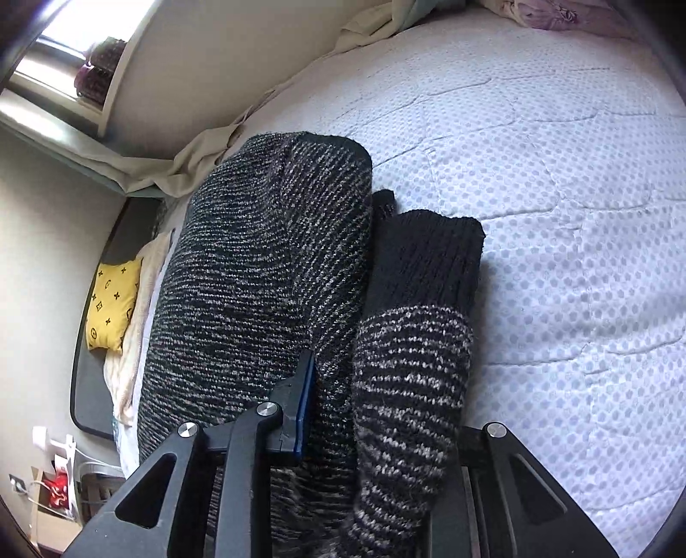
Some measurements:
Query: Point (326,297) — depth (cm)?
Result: I'd estimate 12 cm.
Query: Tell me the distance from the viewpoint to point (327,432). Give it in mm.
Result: Roughly 95 mm from the viewpoint.
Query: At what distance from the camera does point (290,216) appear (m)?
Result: Depth: 0.15 m.
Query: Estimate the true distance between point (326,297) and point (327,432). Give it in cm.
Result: Roughly 6 cm in a straight line.
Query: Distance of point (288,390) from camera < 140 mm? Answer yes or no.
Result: Yes.
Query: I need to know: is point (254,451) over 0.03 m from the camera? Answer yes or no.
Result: Yes.
